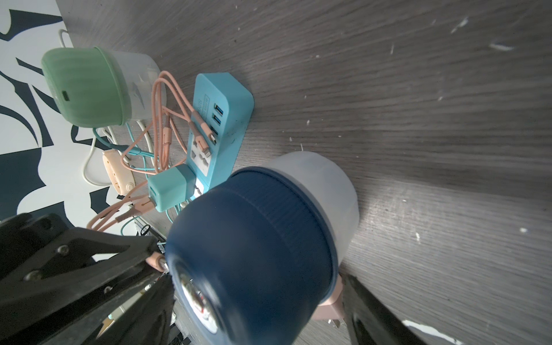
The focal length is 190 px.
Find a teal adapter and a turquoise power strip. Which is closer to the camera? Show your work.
Teal adapter: at (171, 185), depth ≈ 21.3 cm
Turquoise power strip: at (223, 101), depth ≈ 16.3 cm
Compare the depths: 16.3 < 21.3
Closer: turquoise power strip
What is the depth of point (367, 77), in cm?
11.7
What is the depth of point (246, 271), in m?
0.081
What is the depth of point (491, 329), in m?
0.116
